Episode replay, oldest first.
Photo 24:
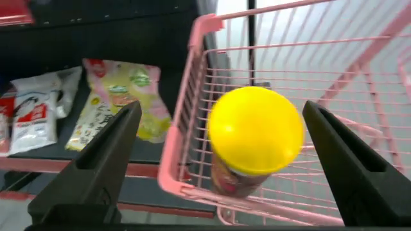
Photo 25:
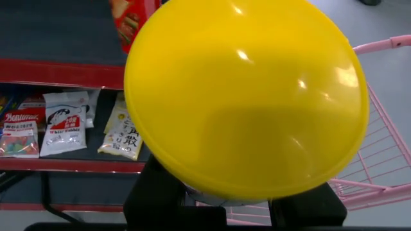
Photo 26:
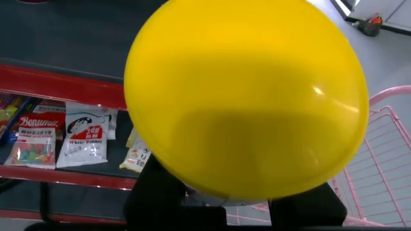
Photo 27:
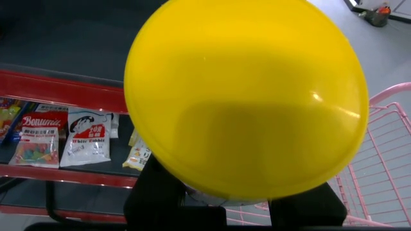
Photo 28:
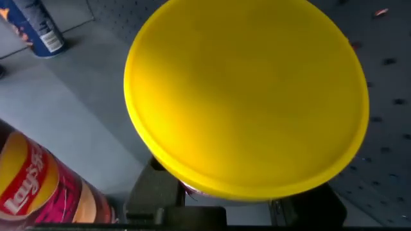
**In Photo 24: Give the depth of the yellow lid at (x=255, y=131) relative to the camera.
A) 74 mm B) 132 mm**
B

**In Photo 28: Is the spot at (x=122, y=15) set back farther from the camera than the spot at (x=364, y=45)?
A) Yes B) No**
A

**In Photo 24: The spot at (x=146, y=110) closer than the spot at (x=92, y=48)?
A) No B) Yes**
B

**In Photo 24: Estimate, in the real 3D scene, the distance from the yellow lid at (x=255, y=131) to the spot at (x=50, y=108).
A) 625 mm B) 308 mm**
A

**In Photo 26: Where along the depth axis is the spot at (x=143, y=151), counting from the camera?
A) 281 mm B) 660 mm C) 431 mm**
B

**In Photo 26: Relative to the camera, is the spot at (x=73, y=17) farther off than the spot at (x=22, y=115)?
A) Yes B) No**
B

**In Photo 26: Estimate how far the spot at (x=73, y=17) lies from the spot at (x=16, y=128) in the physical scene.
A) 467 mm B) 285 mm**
A

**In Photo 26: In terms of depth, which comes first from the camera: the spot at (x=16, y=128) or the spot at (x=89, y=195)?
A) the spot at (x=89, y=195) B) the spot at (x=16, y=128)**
B

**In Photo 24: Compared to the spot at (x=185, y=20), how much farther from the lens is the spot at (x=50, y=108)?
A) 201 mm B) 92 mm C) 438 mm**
B

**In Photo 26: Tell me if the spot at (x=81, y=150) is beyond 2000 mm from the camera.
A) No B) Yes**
A

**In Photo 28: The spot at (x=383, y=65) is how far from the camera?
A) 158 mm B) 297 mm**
A

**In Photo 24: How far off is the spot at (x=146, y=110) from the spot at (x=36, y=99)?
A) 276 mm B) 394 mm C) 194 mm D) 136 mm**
B

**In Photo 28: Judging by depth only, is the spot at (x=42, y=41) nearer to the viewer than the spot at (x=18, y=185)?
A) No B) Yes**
A

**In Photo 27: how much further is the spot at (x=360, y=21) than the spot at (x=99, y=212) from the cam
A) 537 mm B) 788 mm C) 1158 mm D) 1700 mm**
D

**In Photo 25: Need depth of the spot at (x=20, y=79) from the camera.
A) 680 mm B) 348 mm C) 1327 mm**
B

